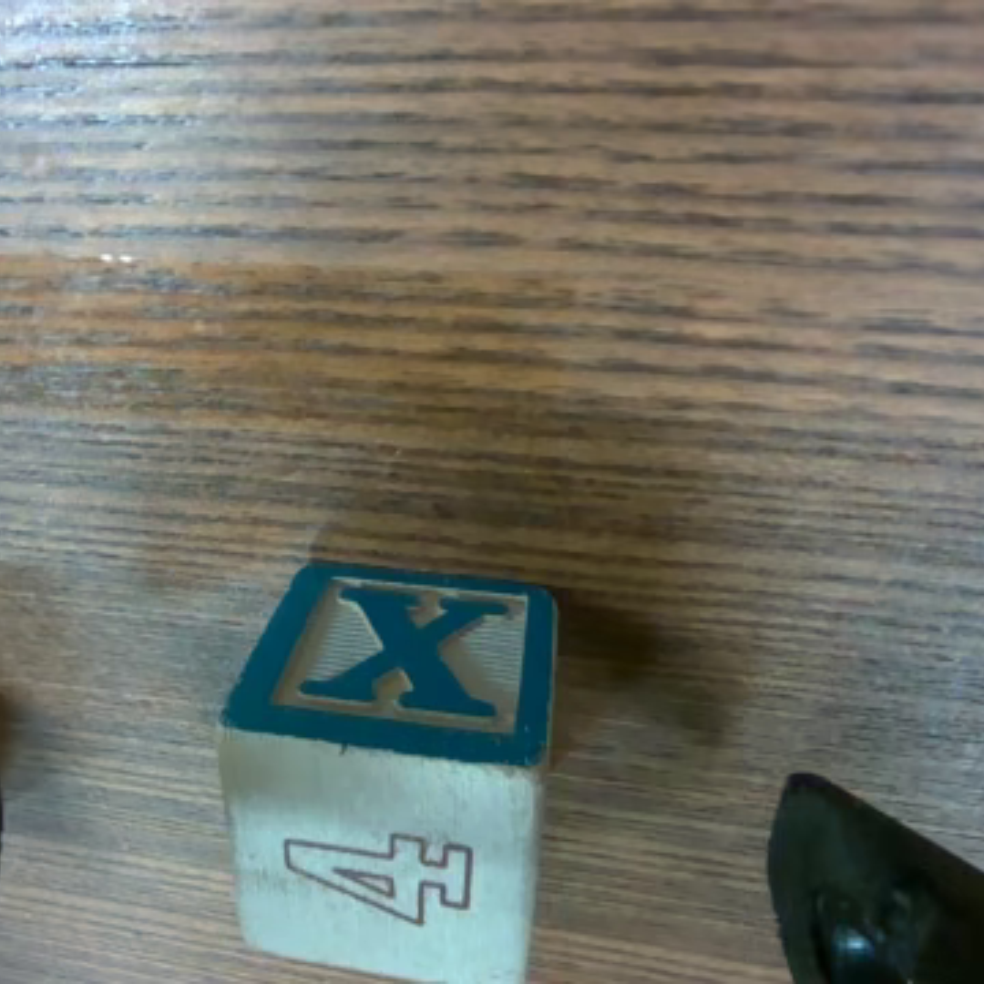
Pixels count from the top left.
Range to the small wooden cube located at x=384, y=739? 7.8 centimeters or so.
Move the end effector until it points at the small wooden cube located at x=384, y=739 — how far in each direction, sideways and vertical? Just 0.0 centimeters to the right and 1.9 centimeters up.
